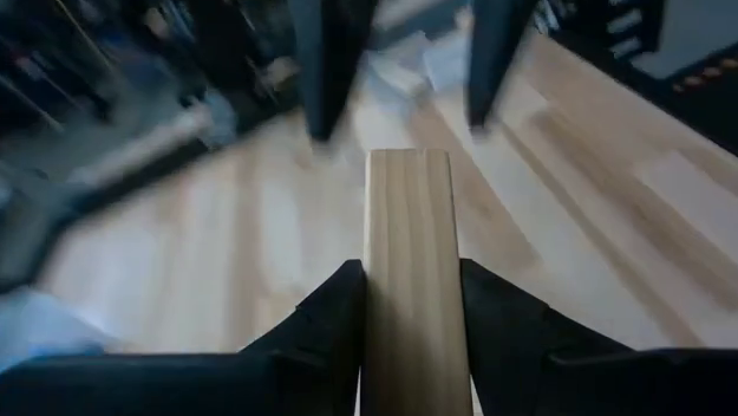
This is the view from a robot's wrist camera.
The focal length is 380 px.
[INFO] farther from camera (pixel x=418, y=310 vs pixel x=155, y=80): pixel x=155, y=80
[INFO] pixel x=633, y=232 depth from viewpoint (cm): 24.2
[INFO] distance camera to pixel x=30, y=136 (cm): 404.2
[INFO] farther target (pixel x=492, y=24, pixel x=668, y=236): pixel x=668, y=236
